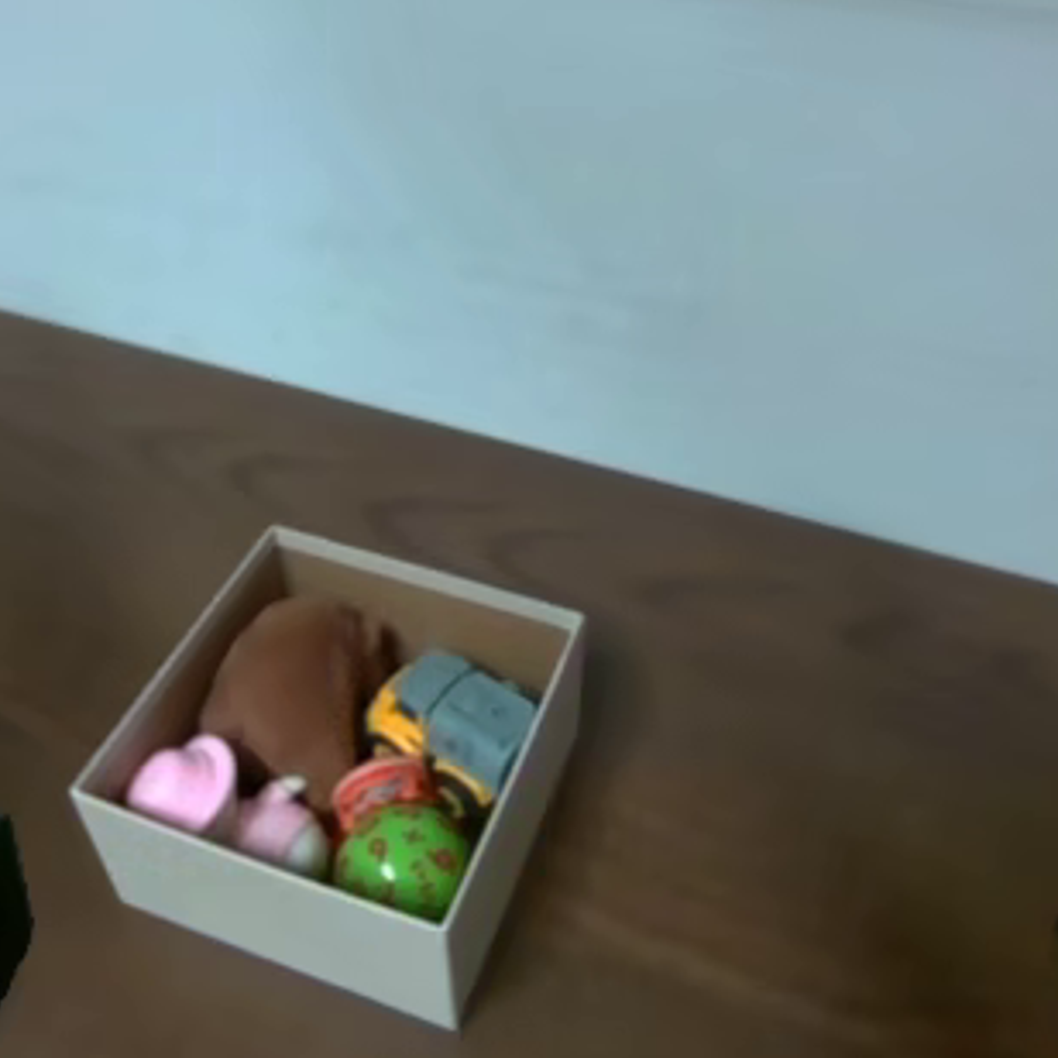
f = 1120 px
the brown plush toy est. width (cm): 7.7
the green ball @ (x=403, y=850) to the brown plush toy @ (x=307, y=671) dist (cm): 11.1
